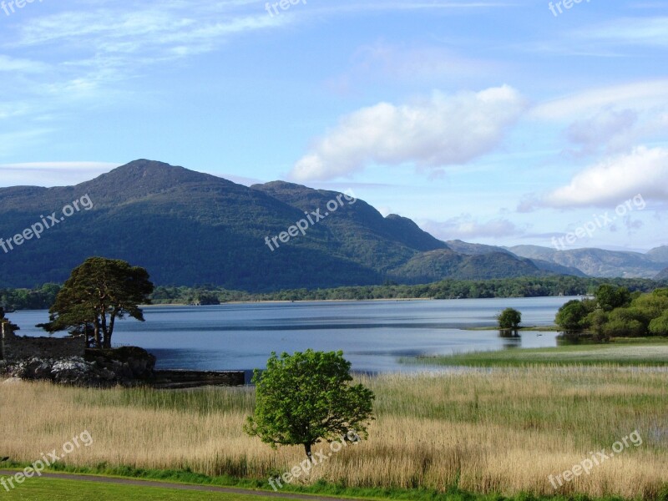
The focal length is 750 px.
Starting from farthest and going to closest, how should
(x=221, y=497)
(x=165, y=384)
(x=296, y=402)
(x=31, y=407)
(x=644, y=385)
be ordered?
1. (x=165, y=384)
2. (x=644, y=385)
3. (x=31, y=407)
4. (x=296, y=402)
5. (x=221, y=497)

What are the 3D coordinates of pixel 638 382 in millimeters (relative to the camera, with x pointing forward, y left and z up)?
(42938, -17361, -7502)

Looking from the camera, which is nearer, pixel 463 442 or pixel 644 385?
pixel 463 442

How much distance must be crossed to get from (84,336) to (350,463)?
149ft

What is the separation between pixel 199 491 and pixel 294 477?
8.86ft

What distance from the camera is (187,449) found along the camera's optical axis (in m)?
24.4

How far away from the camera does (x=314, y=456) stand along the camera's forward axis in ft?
73.0

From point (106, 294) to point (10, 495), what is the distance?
45343mm

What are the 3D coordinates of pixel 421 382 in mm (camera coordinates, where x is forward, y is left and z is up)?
(45719, -5300, -7987)

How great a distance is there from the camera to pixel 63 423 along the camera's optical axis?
3084 cm

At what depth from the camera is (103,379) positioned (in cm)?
5181

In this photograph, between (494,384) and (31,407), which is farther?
(494,384)

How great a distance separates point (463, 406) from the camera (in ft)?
122

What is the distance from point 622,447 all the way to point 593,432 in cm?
365

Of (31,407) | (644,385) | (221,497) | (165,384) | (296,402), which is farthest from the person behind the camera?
(165,384)

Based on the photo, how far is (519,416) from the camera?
33.7 metres

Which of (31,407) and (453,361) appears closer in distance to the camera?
(31,407)

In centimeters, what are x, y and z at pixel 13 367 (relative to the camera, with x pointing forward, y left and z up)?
(4803, 2043, -749)

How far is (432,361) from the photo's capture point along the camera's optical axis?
213 feet

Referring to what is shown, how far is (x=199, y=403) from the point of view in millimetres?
40562

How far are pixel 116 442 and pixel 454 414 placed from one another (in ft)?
51.3

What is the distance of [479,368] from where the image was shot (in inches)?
2215

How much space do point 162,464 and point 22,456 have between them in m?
5.13
